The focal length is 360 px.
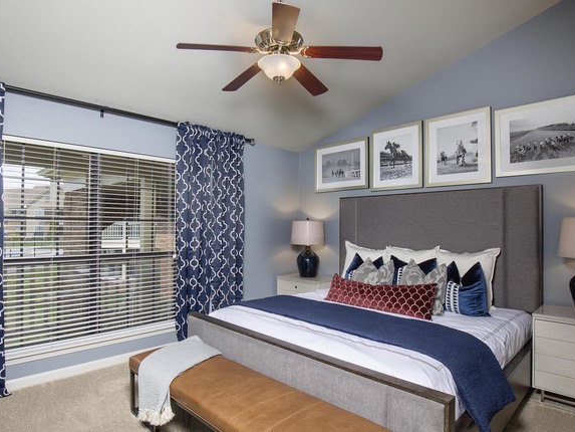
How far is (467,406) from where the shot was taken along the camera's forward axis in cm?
176

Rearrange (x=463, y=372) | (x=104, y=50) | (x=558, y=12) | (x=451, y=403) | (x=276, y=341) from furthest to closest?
(x=558, y=12)
(x=104, y=50)
(x=276, y=341)
(x=463, y=372)
(x=451, y=403)

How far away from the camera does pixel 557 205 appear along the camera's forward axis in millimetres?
3123

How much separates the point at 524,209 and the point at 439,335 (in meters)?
1.70

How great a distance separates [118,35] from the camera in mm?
2530

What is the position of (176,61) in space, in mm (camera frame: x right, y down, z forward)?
(-918, -1263, 2896)

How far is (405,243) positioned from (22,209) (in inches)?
139

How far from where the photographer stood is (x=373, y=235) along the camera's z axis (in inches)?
161

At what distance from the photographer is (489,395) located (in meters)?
1.90

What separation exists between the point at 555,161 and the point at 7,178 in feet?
14.6

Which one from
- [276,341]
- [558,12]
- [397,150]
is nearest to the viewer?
[276,341]

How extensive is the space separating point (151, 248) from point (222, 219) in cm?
87

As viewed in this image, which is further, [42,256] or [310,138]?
[310,138]

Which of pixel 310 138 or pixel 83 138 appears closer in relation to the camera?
pixel 83 138

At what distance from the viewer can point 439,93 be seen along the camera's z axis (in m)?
3.77

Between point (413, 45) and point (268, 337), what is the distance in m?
2.78

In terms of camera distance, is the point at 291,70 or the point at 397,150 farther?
the point at 397,150

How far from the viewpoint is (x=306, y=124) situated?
4.36m

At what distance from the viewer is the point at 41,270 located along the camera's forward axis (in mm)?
2861

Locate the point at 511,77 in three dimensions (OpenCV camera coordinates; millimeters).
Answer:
(1999, -1239, 3359)

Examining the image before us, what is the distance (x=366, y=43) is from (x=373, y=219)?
72.5 inches

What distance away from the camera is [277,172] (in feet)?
15.7

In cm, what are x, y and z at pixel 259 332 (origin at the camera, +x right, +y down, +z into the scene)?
(-19, 77, 239)
